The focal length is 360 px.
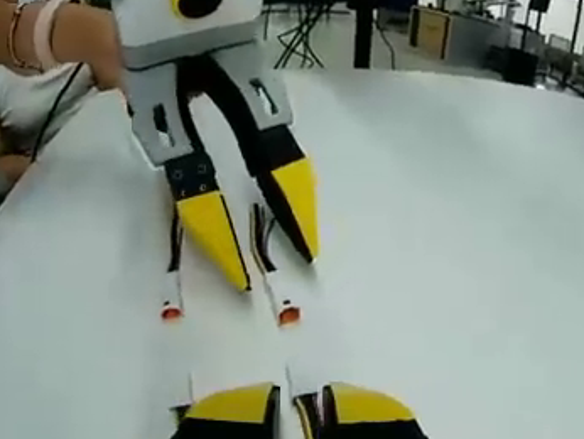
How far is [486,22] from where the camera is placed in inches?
141.19

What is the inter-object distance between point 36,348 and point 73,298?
3.7cm

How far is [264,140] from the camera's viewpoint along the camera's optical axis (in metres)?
0.175

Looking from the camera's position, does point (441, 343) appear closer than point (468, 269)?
Yes

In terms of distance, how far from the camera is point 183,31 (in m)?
0.149

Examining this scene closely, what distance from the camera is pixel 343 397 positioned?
10.0 centimetres

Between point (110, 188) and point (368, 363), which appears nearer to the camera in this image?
point (368, 363)

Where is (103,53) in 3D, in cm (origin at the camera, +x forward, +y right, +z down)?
(19.1, -12.3, -11.0)

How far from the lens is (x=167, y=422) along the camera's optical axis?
0.386 feet

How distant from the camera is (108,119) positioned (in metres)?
0.377

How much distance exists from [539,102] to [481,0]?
4.714 m

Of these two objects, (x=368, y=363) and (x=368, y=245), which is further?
(x=368, y=245)

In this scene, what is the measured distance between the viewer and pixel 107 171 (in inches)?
10.83

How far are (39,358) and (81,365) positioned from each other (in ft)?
0.087

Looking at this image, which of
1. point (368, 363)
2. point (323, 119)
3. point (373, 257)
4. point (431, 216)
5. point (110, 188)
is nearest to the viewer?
point (368, 363)

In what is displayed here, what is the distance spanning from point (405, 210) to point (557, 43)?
17.644 ft

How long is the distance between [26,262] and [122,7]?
0.550 ft

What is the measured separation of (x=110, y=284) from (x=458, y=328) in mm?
183

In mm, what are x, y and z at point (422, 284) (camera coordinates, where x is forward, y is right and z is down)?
(179, 70, 35)

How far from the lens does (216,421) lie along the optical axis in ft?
0.273

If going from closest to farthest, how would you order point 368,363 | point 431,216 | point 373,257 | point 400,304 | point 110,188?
point 368,363 → point 400,304 → point 373,257 → point 431,216 → point 110,188

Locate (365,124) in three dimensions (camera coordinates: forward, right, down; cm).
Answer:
(35.2, 7.6, -9.8)

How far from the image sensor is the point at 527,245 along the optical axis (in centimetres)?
20.4
